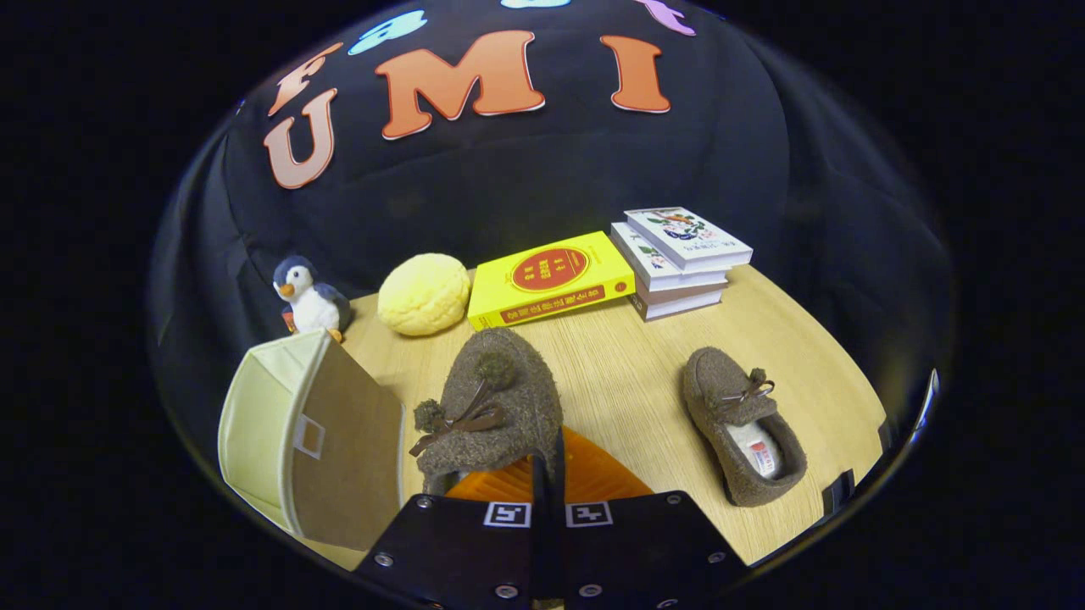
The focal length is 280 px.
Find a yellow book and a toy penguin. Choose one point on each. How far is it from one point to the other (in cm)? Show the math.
Yellow book: at (570, 274), depth ≈ 44.5 cm
Toy penguin: at (318, 306), depth ≈ 41.5 cm
Gap across the image ≈ 50.3 cm
Depth gap = 44.5 - 41.5 = 3.0 cm
Total distance = √(gap across the image² + depth gap²) = √(50.3² + 3.0²) = 50.4 cm
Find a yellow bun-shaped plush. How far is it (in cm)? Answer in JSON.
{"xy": [424, 293], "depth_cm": 39.1}
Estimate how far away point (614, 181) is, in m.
0.594
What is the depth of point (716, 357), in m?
0.274
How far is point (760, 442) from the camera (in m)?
0.178
